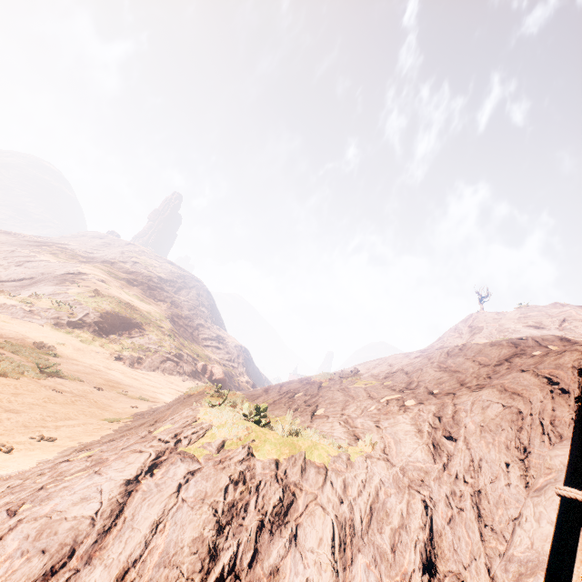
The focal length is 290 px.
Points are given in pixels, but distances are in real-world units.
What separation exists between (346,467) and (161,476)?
119 inches

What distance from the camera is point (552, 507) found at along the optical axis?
4.03 meters

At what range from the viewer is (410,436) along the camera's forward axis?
20.9ft

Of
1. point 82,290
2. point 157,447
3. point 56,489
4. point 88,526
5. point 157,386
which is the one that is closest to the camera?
point 88,526

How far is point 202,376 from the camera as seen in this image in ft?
130

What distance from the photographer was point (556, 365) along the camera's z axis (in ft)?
22.0

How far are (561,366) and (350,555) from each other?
6.14 m

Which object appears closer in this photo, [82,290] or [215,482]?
[215,482]

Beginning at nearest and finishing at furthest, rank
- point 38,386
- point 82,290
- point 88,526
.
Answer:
point 88,526
point 38,386
point 82,290

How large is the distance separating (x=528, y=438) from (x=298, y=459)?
449 centimetres

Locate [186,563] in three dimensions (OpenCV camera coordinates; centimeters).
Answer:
(-118, 309, 330)

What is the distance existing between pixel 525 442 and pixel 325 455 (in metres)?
3.90

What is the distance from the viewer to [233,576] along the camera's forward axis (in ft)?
11.0

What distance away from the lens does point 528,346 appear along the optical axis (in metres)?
9.28

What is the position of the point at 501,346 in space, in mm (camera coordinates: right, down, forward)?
(7121, 1861, 9844)

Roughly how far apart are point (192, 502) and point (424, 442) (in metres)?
4.76

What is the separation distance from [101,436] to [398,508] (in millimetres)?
8193

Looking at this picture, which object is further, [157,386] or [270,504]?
[157,386]

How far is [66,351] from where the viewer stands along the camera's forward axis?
2242 centimetres

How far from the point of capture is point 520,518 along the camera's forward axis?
450cm

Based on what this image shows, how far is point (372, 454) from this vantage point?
5824 mm

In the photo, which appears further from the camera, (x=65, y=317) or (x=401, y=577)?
(x=65, y=317)

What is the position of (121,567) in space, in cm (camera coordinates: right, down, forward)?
(-180, 294, 309)
